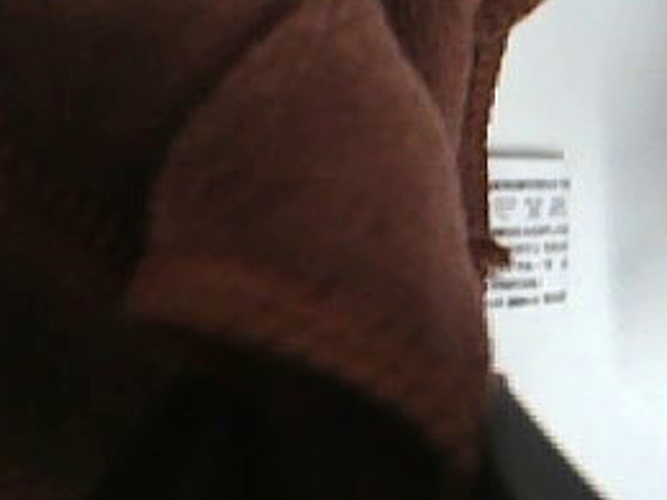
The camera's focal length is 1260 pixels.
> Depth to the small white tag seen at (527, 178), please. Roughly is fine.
about 8 in
